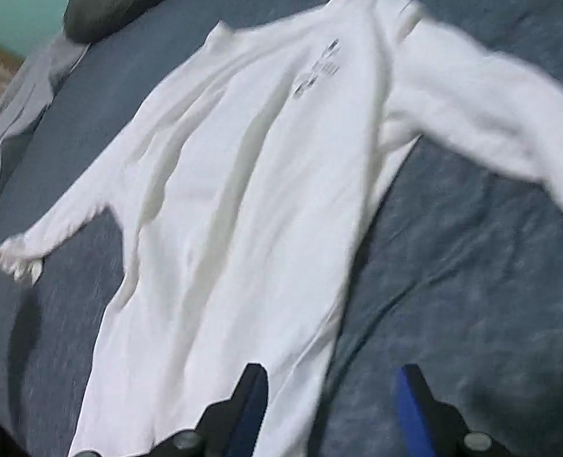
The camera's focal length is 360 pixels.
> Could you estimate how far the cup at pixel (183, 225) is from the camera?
Not in view.
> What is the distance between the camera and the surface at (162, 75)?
54.6 centimetres.
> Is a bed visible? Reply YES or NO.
YES.
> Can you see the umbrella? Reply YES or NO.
NO.
